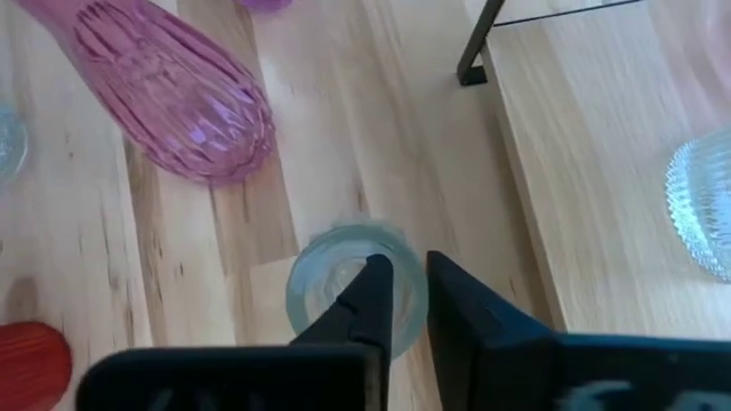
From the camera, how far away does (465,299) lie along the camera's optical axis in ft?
0.245

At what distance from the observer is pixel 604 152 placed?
17.0 centimetres

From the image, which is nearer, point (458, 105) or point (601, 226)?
point (601, 226)

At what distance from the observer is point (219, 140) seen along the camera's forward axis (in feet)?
0.620

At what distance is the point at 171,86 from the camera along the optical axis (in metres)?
0.158

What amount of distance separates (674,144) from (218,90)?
0.213 m

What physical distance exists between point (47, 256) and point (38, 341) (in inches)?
1.75

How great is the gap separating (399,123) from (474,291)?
0.151 m

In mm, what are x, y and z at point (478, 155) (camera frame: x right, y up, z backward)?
(60, 29, -214)

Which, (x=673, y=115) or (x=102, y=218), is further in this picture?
(x=102, y=218)

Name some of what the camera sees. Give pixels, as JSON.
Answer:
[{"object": "small clear vase", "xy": [342, 283]}]

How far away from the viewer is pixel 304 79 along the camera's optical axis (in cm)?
21.6

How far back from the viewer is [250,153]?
0.206 m

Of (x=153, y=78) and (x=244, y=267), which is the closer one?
(x=153, y=78)

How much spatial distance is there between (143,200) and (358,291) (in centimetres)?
17.8

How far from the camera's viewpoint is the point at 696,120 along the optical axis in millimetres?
172

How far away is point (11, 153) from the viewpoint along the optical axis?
0.672 feet

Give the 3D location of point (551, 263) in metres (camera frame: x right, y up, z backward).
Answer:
(0.078, -0.025, -0.164)
